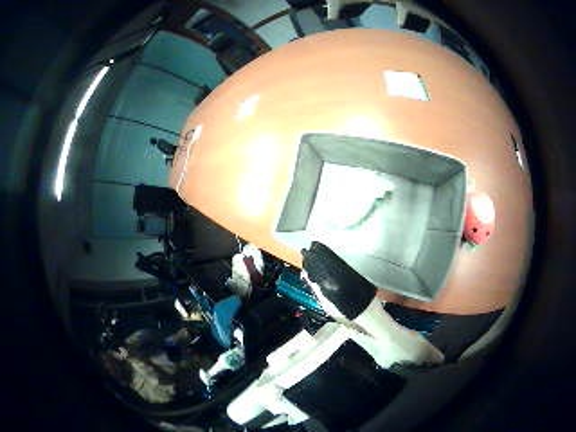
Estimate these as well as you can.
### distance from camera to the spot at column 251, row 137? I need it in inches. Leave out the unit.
23.7

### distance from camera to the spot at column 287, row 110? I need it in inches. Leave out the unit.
19.5

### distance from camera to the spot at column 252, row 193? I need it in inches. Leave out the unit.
22.1

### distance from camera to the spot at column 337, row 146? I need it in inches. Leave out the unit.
10.6

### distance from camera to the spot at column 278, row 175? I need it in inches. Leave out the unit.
19.4

